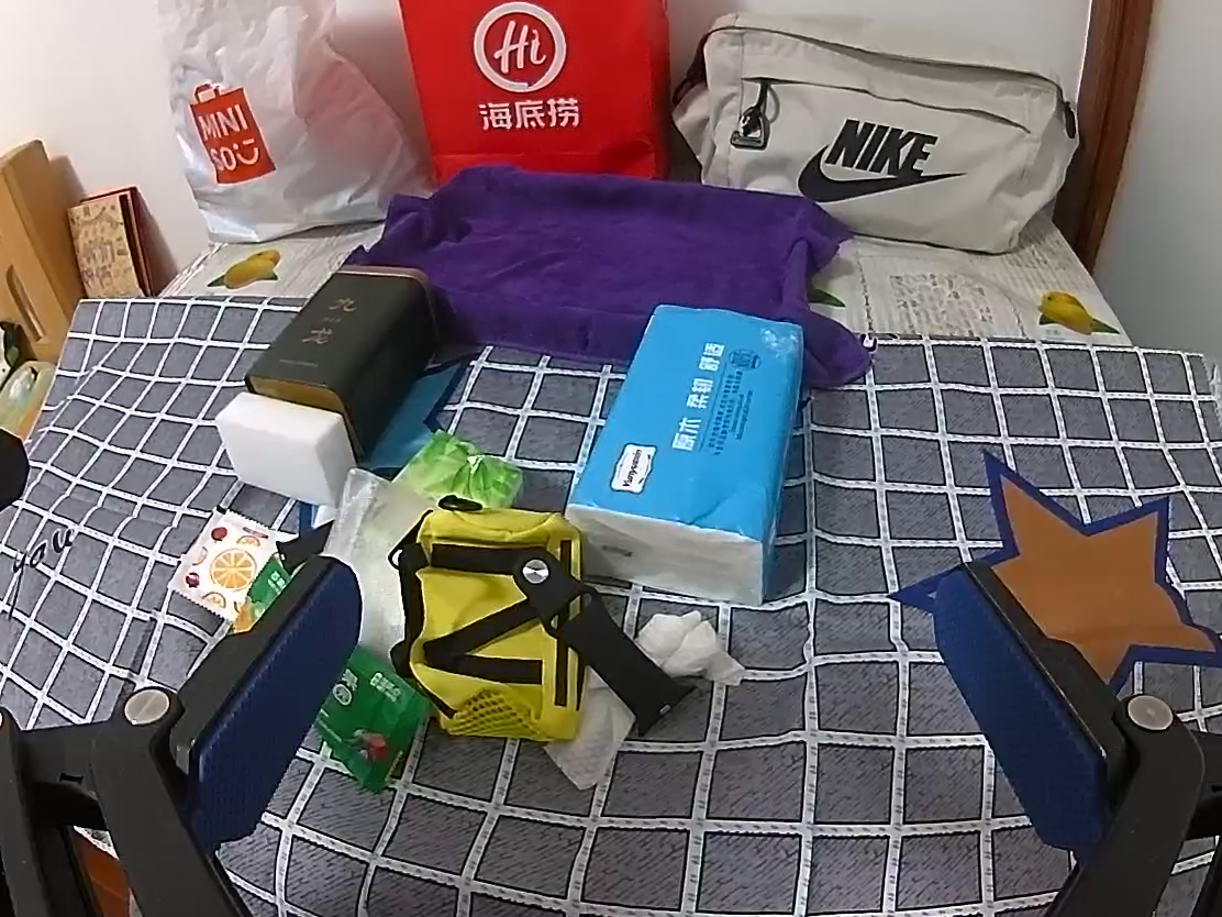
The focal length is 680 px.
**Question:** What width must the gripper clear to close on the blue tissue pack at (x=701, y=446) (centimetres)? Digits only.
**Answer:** 9.0

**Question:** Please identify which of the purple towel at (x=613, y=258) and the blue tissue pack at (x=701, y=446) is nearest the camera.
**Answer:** blue tissue pack

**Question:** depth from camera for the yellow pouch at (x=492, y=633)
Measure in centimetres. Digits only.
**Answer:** 26.9

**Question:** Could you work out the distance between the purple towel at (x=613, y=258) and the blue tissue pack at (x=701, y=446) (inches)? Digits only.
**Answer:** 10.7

